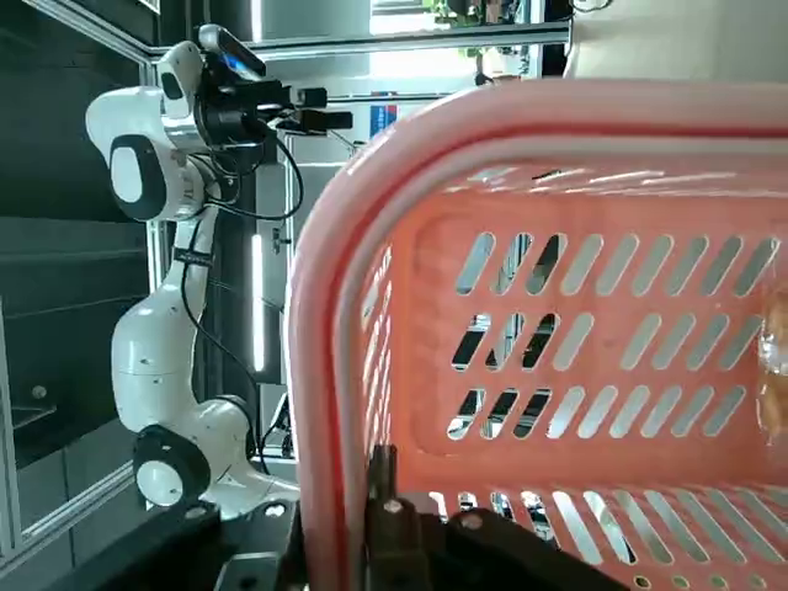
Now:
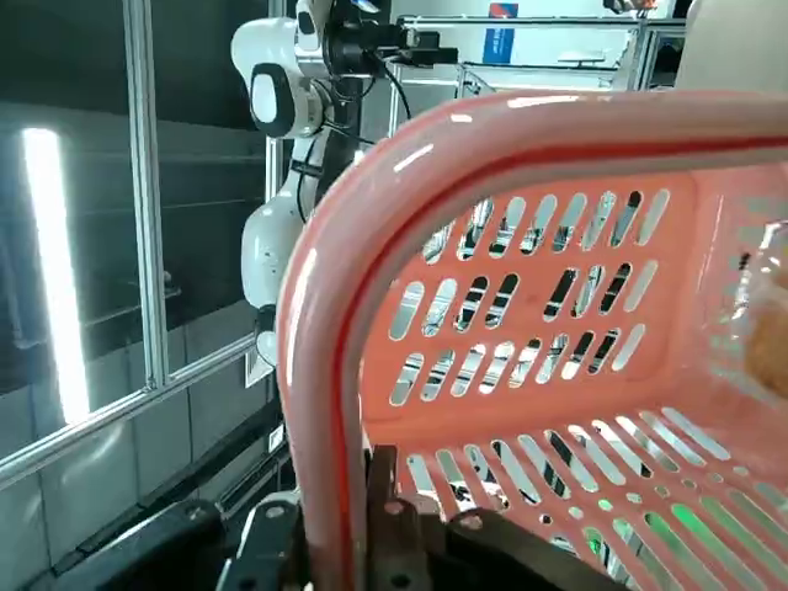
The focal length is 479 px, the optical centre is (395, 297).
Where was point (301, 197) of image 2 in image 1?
[186, 291]
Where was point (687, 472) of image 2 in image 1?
out of view
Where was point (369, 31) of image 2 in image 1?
[248, 94]
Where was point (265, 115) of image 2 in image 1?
[129, 193]
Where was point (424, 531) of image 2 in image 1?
on the gripper
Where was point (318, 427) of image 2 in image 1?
moved
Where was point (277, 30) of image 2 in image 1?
[140, 99]
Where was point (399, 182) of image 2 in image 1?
moved
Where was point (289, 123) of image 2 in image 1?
[161, 202]
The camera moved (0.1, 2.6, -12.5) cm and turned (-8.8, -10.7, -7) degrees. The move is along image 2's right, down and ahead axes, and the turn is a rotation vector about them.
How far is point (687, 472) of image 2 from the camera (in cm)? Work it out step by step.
Match in image 1: out of view, so can't triangulate
Estimated depth ≈ 23.4 cm
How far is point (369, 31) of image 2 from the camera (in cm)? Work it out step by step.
Match in image 1: (248, 94)
Lens distortion: small
Without the rotation = (248, 94) rotated by (8.8, 10.7, 7) degrees = (365, -2)
Disparity in y = -2 - 31 = -33 px
Pixels from centre = -2 - 297 = -299 px
Depth = (focal length * move down - pixels from centre * move ahead) / disparity = (479 * 2.6 - (-299) * (-12.5)) / (-33) = (1245.4 - 3737.5) / (-33) = -2492.1 / (-33) = 75.5 cm
